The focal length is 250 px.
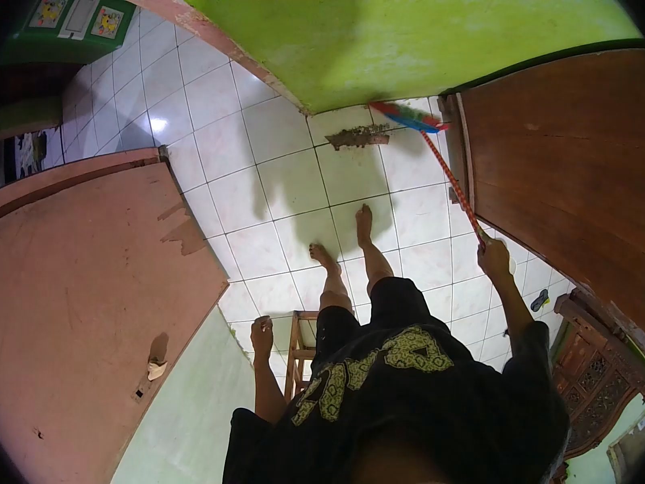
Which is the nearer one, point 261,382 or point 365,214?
point 261,382

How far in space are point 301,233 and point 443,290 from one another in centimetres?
88.0

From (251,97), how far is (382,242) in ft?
3.261

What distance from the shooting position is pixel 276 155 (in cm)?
113.0

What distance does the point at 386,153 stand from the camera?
108.9 cm

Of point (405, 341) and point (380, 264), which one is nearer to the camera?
point (405, 341)

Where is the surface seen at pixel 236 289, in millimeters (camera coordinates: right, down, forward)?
(-525, 288, 1430)

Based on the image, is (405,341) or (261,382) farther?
(261,382)

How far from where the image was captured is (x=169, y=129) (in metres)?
1.109

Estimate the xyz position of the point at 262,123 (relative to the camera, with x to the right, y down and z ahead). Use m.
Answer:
(-0.289, -0.570, 1.074)

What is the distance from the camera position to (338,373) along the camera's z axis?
30.6 centimetres

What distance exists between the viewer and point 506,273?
40.7cm

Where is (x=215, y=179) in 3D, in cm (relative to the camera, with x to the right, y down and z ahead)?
(-56.2, -32.7, 118.3)

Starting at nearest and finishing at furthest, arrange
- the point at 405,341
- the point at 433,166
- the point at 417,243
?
the point at 405,341 < the point at 433,166 < the point at 417,243

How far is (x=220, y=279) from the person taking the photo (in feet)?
4.306

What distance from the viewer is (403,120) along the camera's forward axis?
87.4cm

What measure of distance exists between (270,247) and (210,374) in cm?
84.1

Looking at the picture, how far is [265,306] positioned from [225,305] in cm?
28.1

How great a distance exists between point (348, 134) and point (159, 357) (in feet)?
4.025

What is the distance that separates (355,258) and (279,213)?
17.94 inches

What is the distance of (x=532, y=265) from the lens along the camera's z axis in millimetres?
1183

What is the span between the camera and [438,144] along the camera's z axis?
1.029 m

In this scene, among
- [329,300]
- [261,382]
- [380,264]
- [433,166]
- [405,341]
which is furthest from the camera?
[433,166]
